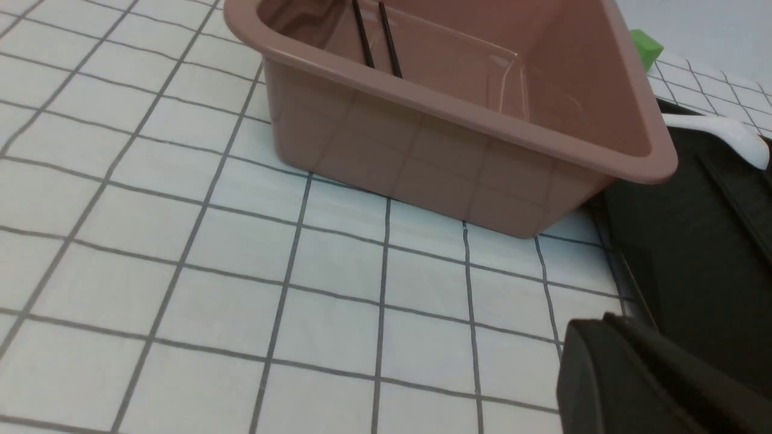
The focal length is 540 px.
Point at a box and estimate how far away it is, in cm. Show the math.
Location: (459, 156)
Edges: (271, 119), (663, 119)
Apparent span = 663 − 271 = 392 px
Actual span ≈ 21.0 cm
Depth = focal length × actual span / apparent span = 540 × 21.0 / 392 = 28.9 cm
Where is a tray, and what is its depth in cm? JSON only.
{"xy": [693, 242], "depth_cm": 37.1}
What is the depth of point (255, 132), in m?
0.325
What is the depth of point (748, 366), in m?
0.304
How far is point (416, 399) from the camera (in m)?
0.237
